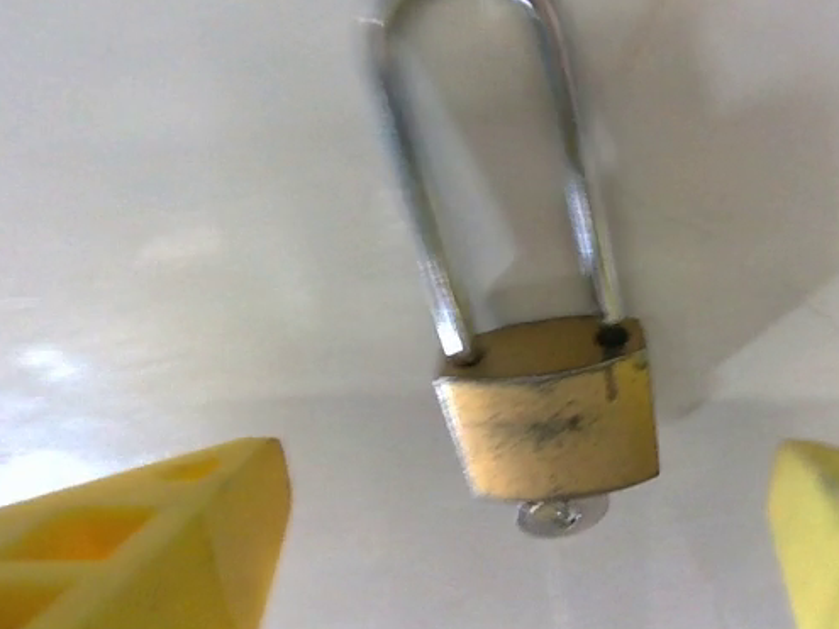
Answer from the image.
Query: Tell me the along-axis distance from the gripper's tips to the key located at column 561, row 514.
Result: 10 mm
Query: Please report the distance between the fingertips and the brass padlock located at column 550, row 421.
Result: 8 mm
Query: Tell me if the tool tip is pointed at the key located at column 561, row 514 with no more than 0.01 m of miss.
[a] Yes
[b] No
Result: b
